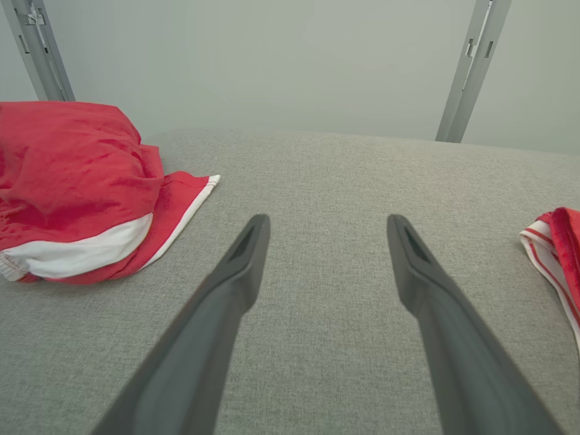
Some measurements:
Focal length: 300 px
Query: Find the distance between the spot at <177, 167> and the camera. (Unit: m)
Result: Looks like 0.374 m.
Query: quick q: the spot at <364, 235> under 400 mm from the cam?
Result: yes
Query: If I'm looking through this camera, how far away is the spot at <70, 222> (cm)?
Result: I'd estimate 22.4 cm.
